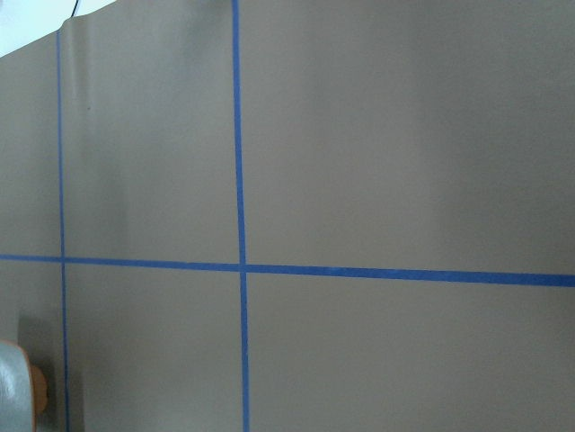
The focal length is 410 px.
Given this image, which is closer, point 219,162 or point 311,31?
point 311,31

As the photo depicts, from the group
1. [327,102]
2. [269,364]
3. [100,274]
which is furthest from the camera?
[100,274]

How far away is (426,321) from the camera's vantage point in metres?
0.40

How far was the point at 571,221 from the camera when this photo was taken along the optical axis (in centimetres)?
33.8

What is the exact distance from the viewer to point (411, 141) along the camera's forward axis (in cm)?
40.6

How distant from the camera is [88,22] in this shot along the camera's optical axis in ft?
2.23

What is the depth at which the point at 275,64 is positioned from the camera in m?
0.49

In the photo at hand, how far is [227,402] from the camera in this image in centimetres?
53.5

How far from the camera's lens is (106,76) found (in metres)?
0.66

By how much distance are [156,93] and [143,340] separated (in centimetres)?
36.5

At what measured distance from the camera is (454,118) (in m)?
0.39

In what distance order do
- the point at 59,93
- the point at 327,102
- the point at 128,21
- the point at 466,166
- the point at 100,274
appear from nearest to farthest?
the point at 466,166 < the point at 327,102 < the point at 128,21 < the point at 100,274 < the point at 59,93

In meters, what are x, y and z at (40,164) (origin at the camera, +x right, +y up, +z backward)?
(-0.456, 0.093, -0.764)

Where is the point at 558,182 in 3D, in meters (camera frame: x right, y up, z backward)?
(0.224, 0.027, -0.342)

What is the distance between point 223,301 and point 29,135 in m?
0.54

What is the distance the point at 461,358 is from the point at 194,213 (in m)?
0.36

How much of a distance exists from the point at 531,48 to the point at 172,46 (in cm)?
44.1

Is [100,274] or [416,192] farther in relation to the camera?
[100,274]

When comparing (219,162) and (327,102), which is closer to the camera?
(327,102)

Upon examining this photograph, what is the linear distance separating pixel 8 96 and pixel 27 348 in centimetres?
49.9

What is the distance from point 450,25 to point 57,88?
66.0cm

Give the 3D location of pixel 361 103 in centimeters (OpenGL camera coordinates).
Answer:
(7.7, 11.6, -43.2)

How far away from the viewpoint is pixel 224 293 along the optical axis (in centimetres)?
53.5
